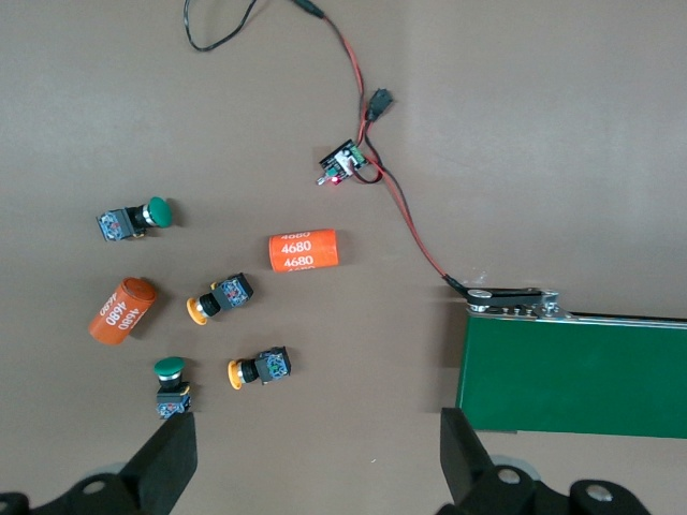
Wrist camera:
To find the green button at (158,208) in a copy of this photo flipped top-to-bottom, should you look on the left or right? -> Left
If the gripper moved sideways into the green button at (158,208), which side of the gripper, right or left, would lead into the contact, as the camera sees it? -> Left
